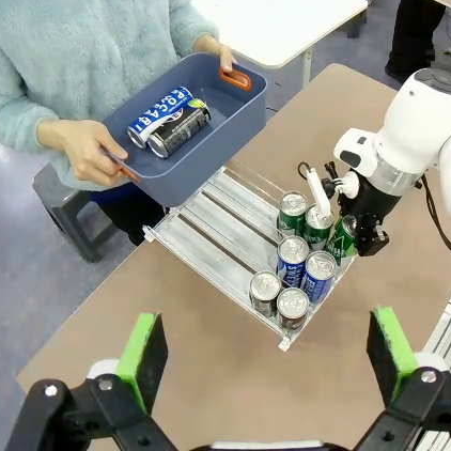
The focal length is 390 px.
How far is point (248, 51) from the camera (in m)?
1.156
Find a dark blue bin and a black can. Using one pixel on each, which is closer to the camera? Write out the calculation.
Dark blue bin: pixel (172, 179), depth ≈ 58.2 cm
Black can: pixel (176, 130), depth ≈ 64.1 cm
Comparison: 58.2 < 64.1
Closer: dark blue bin
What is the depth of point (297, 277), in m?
0.669
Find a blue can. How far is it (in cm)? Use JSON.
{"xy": [165, 111], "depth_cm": 66.7}
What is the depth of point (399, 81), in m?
2.428
